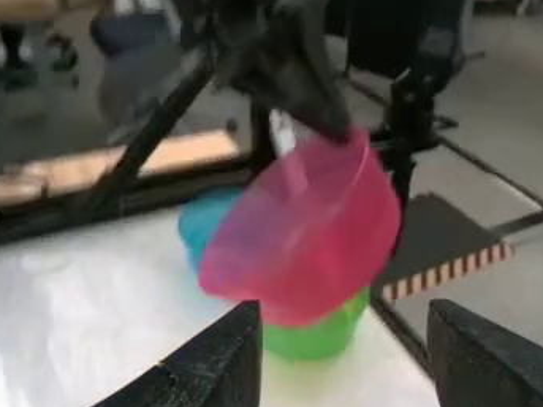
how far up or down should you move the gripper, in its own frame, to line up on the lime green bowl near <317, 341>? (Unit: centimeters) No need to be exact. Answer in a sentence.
The gripper's vertical error to the lime green bowl near <317, 341>, expressed in its own frame, is 19 cm down.
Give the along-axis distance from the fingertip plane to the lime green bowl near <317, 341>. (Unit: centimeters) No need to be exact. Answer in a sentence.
Measured along the approach axis, the fingertips are short of the lime green bowl near <317, 341> by 31 cm.
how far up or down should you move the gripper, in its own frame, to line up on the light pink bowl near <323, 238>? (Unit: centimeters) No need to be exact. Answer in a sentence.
The up/down offset of the light pink bowl near <323, 238> from the tool axis, in the gripper frame, is 3 cm down.
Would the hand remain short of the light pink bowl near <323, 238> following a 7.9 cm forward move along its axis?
yes
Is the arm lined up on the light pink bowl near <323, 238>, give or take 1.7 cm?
no
